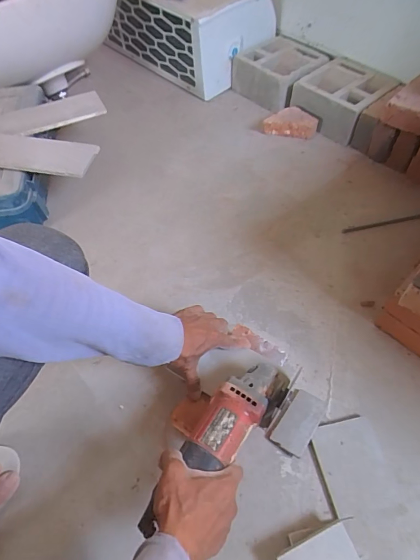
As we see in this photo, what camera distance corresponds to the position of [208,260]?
741 mm

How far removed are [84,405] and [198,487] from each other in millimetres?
290

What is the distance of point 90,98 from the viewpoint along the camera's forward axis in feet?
2.77

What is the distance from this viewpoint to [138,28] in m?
1.03

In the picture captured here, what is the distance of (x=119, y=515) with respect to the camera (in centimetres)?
49.3

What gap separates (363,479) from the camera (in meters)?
0.50

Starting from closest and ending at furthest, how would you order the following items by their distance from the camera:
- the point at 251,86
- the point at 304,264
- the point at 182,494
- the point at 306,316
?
the point at 182,494 → the point at 306,316 → the point at 304,264 → the point at 251,86

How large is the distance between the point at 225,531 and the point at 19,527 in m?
0.31

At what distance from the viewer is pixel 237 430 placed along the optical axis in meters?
0.43

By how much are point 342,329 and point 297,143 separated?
21.72 inches

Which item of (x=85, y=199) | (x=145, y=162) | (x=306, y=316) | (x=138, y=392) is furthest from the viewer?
(x=145, y=162)

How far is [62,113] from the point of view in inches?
31.78

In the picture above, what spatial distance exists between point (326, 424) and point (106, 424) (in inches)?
13.45

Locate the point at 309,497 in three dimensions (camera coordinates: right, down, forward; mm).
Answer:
(140, 304, 499)

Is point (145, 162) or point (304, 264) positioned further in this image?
point (145, 162)

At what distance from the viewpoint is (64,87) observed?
1.01 meters

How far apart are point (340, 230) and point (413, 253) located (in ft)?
0.48

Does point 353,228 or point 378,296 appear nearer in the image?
point 378,296

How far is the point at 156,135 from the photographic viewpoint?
92.5 cm

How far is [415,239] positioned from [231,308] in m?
0.41

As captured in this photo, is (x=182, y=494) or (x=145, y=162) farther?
(x=145, y=162)

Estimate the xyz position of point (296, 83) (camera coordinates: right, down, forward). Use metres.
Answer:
(0.230, -0.522, 0.947)

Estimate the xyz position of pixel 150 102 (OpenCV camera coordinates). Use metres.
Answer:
(-0.177, -0.525, 1.054)
